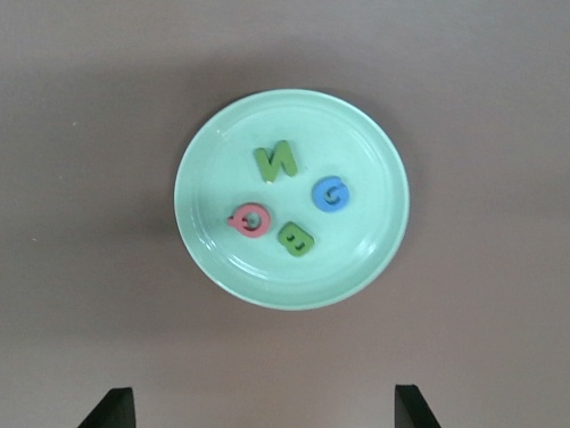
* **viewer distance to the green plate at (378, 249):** 39.6 centimeters.
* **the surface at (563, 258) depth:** 41.1 centimeters.
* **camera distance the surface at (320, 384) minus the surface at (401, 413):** 33.9 centimeters.
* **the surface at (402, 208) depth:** 37.4 centimeters.
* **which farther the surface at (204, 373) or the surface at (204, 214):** The surface at (204, 373).
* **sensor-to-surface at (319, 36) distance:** 35.0 centimeters.
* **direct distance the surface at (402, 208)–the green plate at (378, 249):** 4.6 centimeters.
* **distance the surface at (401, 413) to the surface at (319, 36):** 29.4 centimeters.
